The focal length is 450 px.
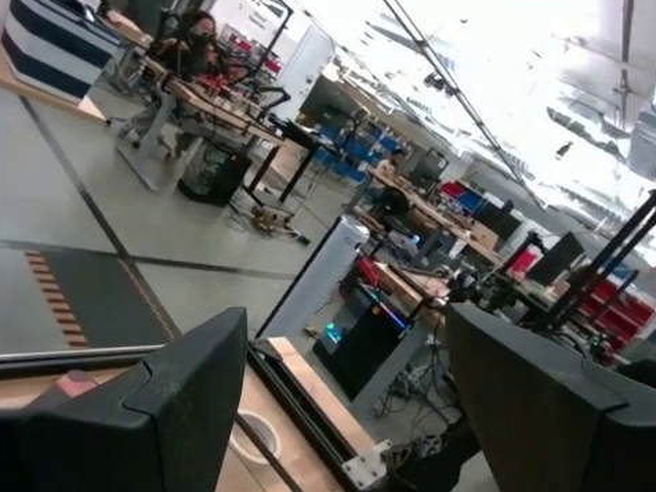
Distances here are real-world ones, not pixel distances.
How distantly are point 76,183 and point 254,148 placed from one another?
5.725 feet

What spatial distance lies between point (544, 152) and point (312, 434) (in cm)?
503.8

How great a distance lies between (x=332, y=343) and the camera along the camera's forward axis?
2926 mm

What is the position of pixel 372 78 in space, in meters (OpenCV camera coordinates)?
(0.504, -1.941, 5.198)

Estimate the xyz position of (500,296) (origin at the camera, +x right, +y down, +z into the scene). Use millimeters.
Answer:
(1142, 335, 3016)

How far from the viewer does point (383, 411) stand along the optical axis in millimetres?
2736

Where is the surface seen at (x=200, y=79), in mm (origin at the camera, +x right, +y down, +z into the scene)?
(-1077, -1406, 3726)

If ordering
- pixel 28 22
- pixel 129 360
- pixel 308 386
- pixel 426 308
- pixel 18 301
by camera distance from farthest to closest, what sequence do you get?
1. pixel 426 308
2. pixel 18 301
3. pixel 28 22
4. pixel 308 386
5. pixel 129 360

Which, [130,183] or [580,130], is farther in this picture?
[580,130]

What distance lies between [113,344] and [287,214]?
3132mm

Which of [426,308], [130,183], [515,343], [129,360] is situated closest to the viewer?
[515,343]

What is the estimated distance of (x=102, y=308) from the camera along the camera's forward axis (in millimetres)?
2102

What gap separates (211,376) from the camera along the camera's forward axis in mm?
73

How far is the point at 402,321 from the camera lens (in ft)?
8.522

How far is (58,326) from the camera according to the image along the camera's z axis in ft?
5.989

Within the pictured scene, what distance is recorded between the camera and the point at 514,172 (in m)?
5.113

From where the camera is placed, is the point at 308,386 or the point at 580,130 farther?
the point at 580,130

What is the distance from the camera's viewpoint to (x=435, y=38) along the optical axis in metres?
4.929

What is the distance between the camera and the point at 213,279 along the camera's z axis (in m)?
3.094

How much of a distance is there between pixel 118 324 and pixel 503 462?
7.468 feet

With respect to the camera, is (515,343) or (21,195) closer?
(515,343)

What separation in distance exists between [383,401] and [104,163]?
286.6 centimetres

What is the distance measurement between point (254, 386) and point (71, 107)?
4.354 ft
